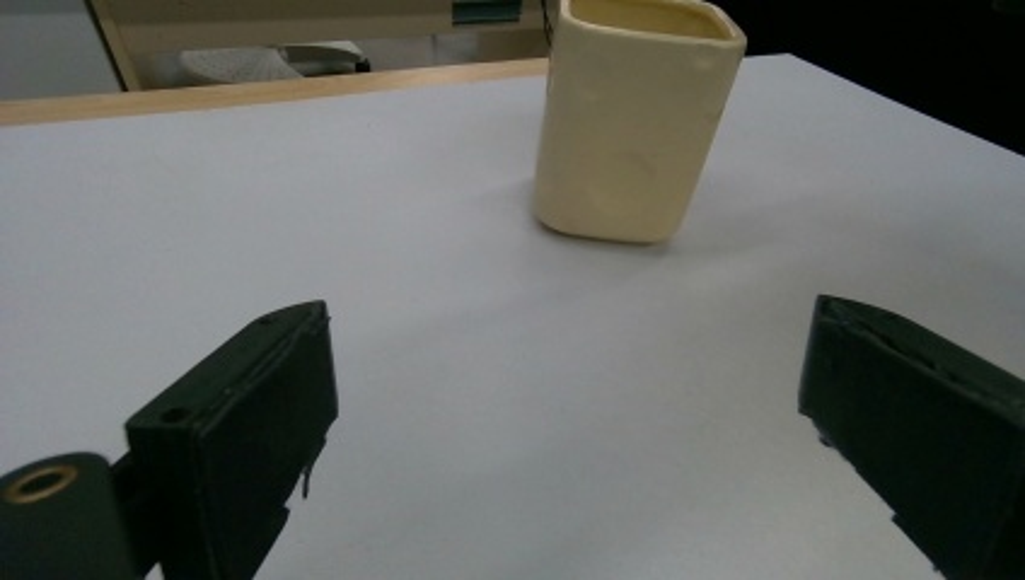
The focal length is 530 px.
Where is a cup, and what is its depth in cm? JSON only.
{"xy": [646, 54], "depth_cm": 21.9}
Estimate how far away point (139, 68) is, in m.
1.18
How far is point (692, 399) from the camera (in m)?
0.22
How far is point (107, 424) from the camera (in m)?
0.18
